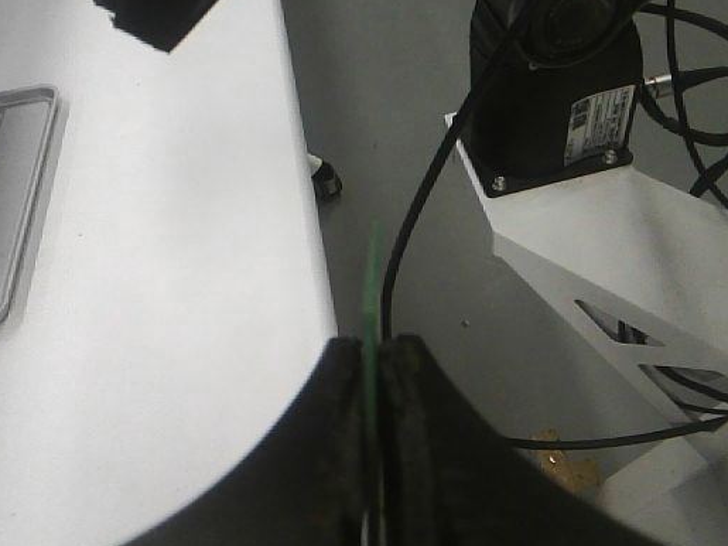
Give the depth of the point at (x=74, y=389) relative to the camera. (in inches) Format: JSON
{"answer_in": 14.9}
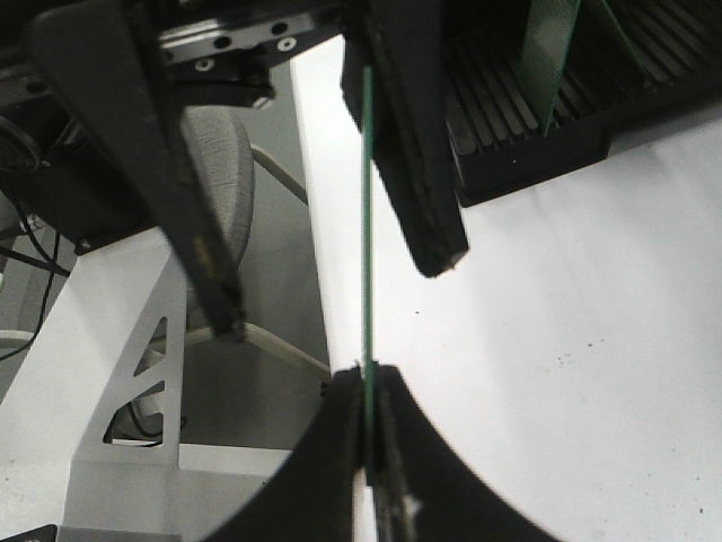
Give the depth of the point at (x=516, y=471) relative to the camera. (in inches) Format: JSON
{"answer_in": 10.4}
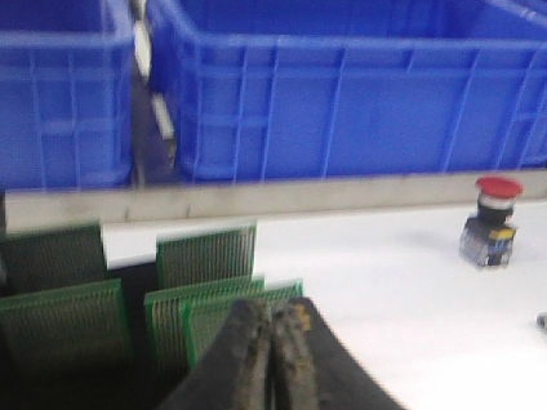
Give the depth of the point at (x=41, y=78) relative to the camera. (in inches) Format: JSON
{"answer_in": 19.9}
